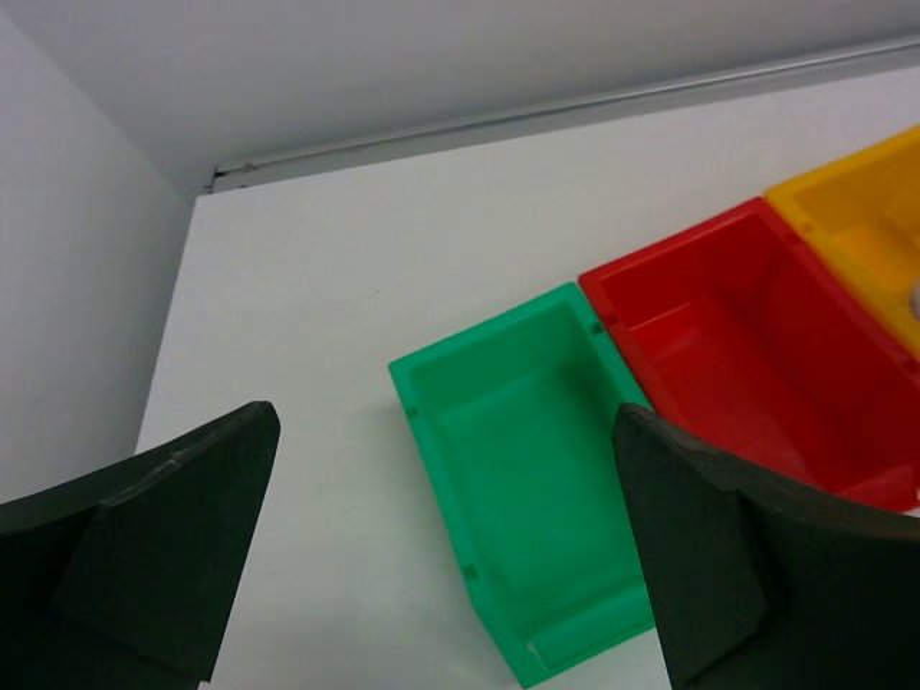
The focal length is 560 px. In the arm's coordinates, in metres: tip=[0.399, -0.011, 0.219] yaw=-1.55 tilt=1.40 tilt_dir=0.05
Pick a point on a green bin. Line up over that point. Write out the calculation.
Green bin: pixel (532, 476)
Spot straight below the gripper: (531, 552)
Gap right in the picture ≈ 0.004 m
Gap up in the picture ≈ 0.046 m
Picture right, in the arm's axes = (cos(yaw), sin(yaw)) = (cos(-1.55), sin(-1.55)) = (0.021, -1.000)
Picture up, in the arm's axes = (-sin(yaw), cos(yaw)) = (1.000, 0.021)
Move = gap right * picture right + gap up * picture up = 0.004 * (0.021, -1.000) + 0.046 * (1.000, 0.021) = (0.046, -0.003) m
New position = tip + move = (0.399, -0.011) + (0.046, -0.003) = (0.445, -0.014) m
Distance to move = sqrt(0.046^2 + (-0.003)^2) = 0.046 m
Lined up before the move (within 0.02 m)? 0.046 >= 0.02, so no
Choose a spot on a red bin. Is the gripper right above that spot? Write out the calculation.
Red bin: pixel (733, 347)
Spot straight below the gripper: (531, 552)
Gap right in the picture ≈ 0.141 m
Gap up in the picture ≈ 0.119 m
Picture right, in the arm's axes = (cos(yaw), sin(yaw)) = (cos(-1.55), sin(-1.55)) = (0.021, -1.000)
Picture up, in the arm's axes = (-sin(yaw), cos(yaw)) = (1.000, 0.021)
Move = gap right * picture right + gap up * picture up = 0.141 * (0.021, -1.000) + 0.119 * (1.000, 0.021) = (0.122, -0.139) m
New position = tip + move = (0.399, -0.011) + (0.122, -0.139) = (0.521, -0.150) m
Distance to move = sqrt(0.122^2 + (-0.139)^2) = 0.185 m
Lined up (within 0.02 m)? 0.185 >= 0.02, so no
